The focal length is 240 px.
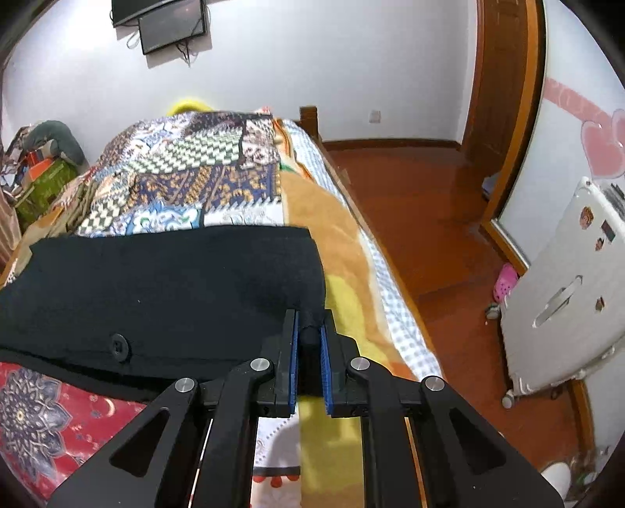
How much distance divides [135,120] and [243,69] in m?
0.774

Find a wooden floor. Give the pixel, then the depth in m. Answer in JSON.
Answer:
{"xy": [438, 219], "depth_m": 1.071}

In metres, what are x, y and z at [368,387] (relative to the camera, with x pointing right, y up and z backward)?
(0.020, -0.040, -0.066)

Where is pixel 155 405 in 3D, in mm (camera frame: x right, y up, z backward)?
(-45, -44, -53)

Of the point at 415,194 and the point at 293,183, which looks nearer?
the point at 293,183

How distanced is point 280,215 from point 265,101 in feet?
4.556

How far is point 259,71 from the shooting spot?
3.629 feet

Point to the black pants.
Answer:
(164, 289)

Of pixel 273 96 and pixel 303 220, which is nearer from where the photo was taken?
pixel 303 220

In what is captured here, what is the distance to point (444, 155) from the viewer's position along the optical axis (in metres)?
1.574

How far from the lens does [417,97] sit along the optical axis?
1.351 m

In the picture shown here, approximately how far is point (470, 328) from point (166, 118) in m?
1.285

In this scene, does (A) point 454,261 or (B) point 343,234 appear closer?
(B) point 343,234

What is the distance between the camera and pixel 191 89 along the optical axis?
1084mm

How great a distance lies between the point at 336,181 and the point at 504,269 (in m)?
0.831

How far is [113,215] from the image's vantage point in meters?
0.303

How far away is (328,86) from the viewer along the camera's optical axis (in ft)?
4.109

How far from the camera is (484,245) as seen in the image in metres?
0.923

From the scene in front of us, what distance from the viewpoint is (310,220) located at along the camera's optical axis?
27.8 cm

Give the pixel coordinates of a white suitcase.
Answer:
(563, 297)
